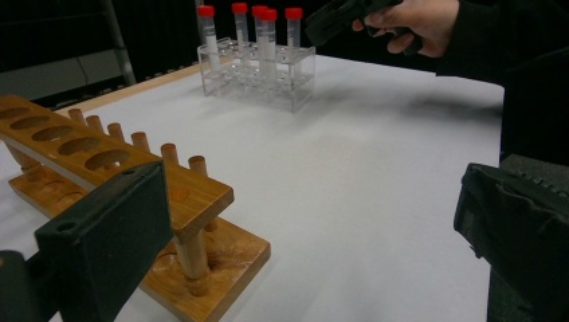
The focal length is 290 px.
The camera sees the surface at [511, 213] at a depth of 0.068 m.
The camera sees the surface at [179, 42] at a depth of 2.416 m.
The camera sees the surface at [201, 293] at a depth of 0.167 m.
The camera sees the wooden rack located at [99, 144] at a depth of 0.175 m.
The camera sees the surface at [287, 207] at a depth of 0.253 m.
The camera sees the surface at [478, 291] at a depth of 0.184 m.
